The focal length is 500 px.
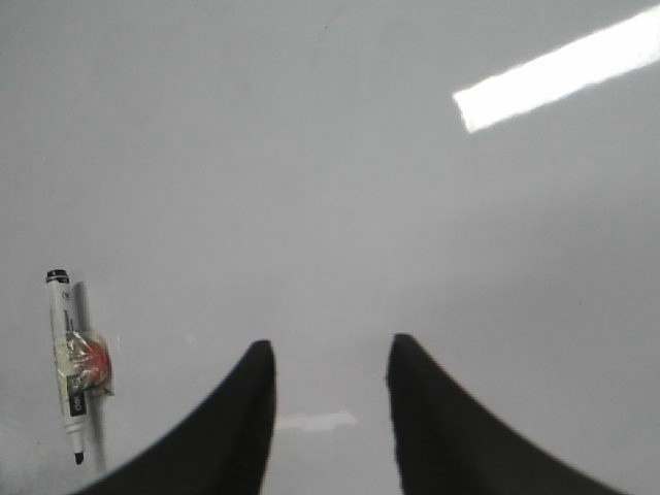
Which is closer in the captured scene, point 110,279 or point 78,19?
point 110,279

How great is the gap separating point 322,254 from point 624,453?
0.17 meters

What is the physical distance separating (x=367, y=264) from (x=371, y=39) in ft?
0.44

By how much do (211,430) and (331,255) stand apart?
0.20 metres

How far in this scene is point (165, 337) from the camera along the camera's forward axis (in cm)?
35.0

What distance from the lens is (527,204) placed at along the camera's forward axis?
244mm

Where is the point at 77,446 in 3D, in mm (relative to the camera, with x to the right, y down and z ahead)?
(-182, 149, 362)

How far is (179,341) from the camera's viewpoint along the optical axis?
13.50 inches

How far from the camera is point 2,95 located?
1.623 ft

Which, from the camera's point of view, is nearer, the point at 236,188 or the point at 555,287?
the point at 555,287

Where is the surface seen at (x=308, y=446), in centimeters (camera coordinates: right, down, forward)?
(-1.4, 11.8, 28.6)

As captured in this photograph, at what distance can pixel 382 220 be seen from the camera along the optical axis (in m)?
0.28

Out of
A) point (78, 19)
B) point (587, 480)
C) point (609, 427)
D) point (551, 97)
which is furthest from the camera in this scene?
point (78, 19)

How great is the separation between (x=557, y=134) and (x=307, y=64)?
157 millimetres

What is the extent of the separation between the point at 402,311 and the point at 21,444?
358mm

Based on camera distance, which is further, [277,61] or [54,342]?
[54,342]

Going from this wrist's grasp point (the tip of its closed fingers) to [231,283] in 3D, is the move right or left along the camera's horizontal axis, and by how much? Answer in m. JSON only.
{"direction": "left", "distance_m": 0.067}

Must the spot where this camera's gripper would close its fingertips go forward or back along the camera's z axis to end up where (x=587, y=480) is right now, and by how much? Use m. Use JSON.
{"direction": "back", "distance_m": 0.054}

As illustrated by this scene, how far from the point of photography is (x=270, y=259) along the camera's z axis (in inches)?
12.36

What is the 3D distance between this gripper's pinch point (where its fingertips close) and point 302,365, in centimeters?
18.2

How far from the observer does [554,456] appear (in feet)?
0.23

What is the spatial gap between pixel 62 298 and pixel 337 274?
0.752 feet

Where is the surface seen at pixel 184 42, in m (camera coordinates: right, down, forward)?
(-0.112, -0.145, 0.381)

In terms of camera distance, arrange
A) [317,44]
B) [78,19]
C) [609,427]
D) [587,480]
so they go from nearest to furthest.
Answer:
1. [587,480]
2. [609,427]
3. [317,44]
4. [78,19]

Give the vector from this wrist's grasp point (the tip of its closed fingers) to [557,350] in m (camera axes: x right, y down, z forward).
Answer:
(0.101, 0.020, 0.114)

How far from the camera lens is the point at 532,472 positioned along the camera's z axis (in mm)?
65

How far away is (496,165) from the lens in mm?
253
